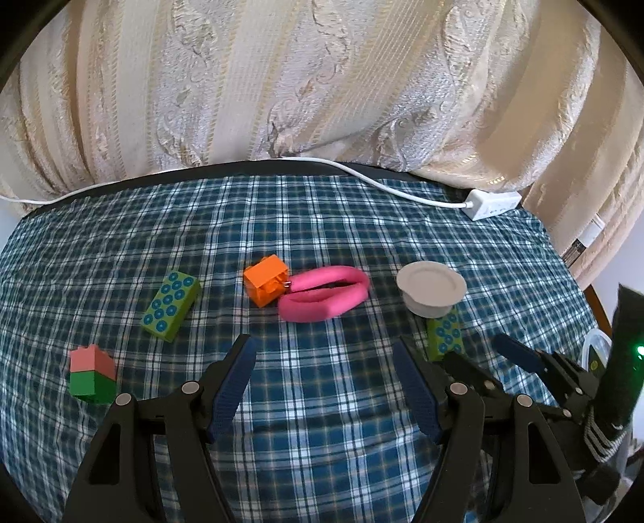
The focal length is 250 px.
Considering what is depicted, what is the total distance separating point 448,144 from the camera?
33.9cm

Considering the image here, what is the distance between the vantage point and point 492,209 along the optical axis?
33.7 centimetres

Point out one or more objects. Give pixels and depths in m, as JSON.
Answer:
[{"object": "orange brick", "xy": [267, 281], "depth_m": 0.183}, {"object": "green dotted brick", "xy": [171, 306], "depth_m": 0.173}, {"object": "blue plaid cloth", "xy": [322, 225], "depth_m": 0.274}, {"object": "white cup", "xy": [432, 288], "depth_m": 0.205}]

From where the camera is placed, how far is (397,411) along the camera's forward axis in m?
0.160

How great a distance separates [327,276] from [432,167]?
0.284m

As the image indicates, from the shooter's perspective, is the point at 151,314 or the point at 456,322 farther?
the point at 456,322

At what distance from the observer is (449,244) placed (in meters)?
0.288

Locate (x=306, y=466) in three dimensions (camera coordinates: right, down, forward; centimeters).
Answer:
(-1.1, 13.0, 12.8)

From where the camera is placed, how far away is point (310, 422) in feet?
0.490

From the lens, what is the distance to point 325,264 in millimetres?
239

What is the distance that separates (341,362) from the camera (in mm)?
181

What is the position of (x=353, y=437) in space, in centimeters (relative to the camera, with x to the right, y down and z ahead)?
(2.2, 11.6, 14.5)

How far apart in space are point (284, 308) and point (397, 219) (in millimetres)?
196

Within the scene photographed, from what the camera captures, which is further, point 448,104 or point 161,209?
point 161,209

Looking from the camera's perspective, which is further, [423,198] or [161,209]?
[423,198]

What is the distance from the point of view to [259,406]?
151 millimetres

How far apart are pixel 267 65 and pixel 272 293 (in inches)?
10.90

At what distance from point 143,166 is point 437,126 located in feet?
1.444
